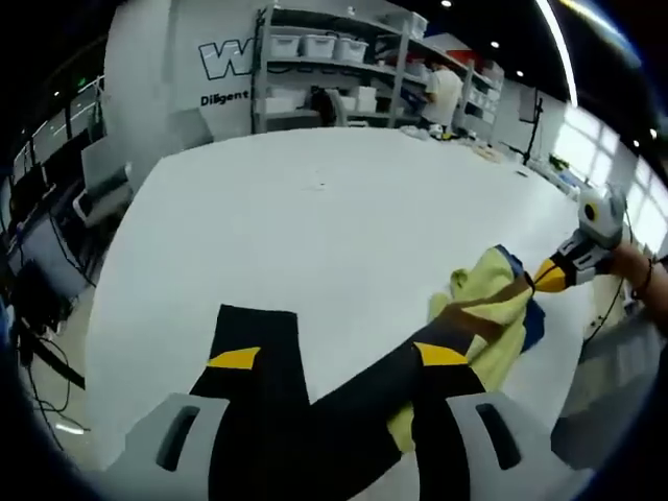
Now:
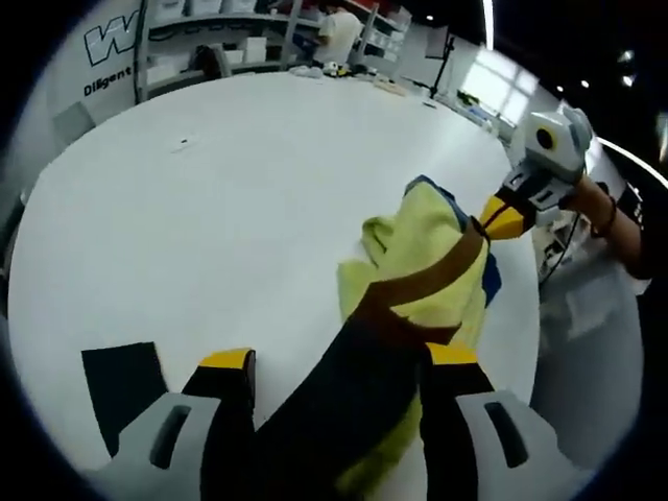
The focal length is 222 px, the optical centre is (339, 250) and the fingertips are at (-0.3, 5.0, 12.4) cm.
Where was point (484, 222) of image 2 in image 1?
[536, 279]
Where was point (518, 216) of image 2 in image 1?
[561, 274]
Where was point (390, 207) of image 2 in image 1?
[472, 264]
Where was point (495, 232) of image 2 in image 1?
[542, 285]
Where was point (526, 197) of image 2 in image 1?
[571, 260]
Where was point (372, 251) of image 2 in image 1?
[454, 292]
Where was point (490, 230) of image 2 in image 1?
[538, 284]
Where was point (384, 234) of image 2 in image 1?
[463, 281]
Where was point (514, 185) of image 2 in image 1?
[565, 250]
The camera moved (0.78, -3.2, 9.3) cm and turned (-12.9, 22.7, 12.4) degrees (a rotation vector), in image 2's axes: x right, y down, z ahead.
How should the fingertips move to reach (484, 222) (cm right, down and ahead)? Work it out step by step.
In image 1: (536, 279)
Lens distortion: too large to triangulate
Depth by eye ≈ 18.4 cm
Right of the camera ≈ 14.4 cm
Down from the camera ≈ -2.7 cm
From the fingertips = (right, down, depth) − fingertips = (14.4, -2.7, 18.4) − (-0.3, 5.0, 12.4) = (14.7, -7.7, 6.0) cm
Between the fingers? no
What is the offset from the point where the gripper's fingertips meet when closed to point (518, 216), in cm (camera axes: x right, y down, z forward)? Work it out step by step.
In image 1: (561, 274)
Lens distortion: too large to triangulate
Depth by eye ≈ 15.7 cm
Right of the camera ≈ 16.9 cm
Down from the camera ≈ -3.2 cm
From the fingertips = (right, down, depth) − fingertips = (16.9, -3.2, 15.7) − (-0.3, 5.0, 12.4) = (17.2, -8.2, 3.3) cm
Between the fingers? no
